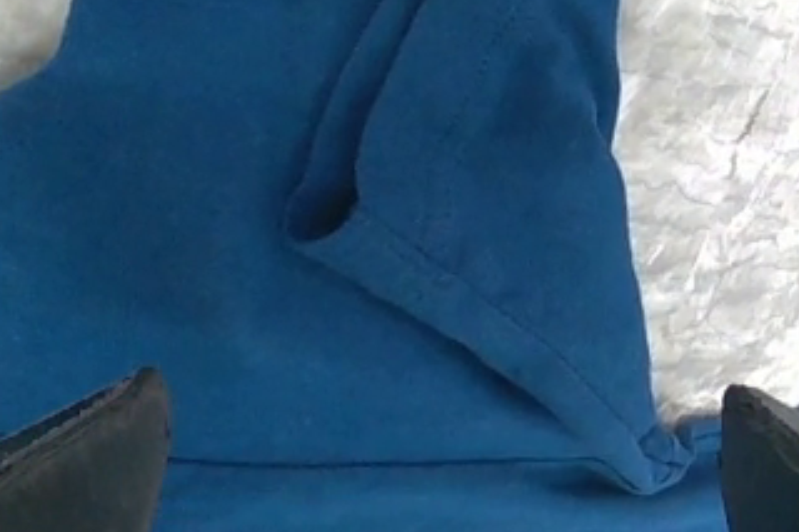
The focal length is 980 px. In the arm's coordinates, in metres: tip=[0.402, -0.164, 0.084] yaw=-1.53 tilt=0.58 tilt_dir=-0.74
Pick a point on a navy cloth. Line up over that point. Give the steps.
Navy cloth: at (308, 178)
Going straight down, the gripper lands at: (337, 263)
Offset right in the picture ≈ -0.002 m
Offset up in the picture ≈ 0.015 m
Picture right, in the arm's axes = (cos(yaw), sin(yaw)) = (cos(-1.53), sin(-1.53)) = (0.041, -0.999)
Picture up, in the arm's axes = (-sin(yaw), cos(yaw)) = (0.999, 0.041)
Move = offset right * picture right + offset up * picture up = -0.002 * (0.041, -0.999) + 0.015 * (0.999, 0.041) = (0.015, 0.003) m
Goal = tip + move = (0.402, -0.164) + (0.015, 0.003) = (0.417, -0.161) m
Length of the move = sqrt(0.015^2 + 0.003^2) = 0.015 m
Already lined up (within 0.02 m)? 0.015 < 0.02, so yes
